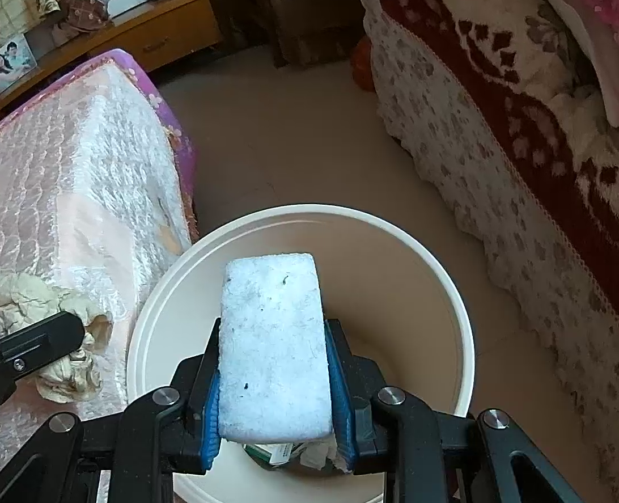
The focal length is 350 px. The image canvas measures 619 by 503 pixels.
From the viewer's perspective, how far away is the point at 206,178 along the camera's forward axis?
3.081 feet

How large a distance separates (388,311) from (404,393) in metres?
0.270

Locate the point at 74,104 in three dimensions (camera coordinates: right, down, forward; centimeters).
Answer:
(-34.9, -22.3, 40.5)

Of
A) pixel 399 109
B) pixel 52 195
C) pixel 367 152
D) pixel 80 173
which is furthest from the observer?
pixel 367 152

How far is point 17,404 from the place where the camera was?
144 millimetres

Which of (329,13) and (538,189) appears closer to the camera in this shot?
(538,189)

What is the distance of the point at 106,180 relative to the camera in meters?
0.324

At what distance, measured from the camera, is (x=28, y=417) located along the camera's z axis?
0.139 m

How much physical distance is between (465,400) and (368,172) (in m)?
0.704

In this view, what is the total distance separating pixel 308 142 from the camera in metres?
0.948

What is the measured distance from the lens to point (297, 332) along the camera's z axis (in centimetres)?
9.0

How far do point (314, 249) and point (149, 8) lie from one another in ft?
4.352

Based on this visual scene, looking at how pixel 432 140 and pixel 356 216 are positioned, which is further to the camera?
pixel 432 140

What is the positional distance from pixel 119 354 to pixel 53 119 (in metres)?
0.397

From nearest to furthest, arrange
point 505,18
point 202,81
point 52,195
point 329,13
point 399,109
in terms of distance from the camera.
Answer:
point 52,195
point 505,18
point 399,109
point 329,13
point 202,81

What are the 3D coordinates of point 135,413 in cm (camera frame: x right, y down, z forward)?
(-3.9, 3.8, 6.7)

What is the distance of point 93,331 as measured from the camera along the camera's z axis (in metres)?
0.146

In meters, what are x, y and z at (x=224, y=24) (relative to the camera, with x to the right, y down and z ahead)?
(-0.375, -1.066, 1.358)

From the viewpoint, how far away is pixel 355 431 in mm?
70

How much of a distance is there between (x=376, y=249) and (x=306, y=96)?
0.947m

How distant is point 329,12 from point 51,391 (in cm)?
134.0

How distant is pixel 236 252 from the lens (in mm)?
316

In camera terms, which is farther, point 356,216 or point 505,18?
point 505,18
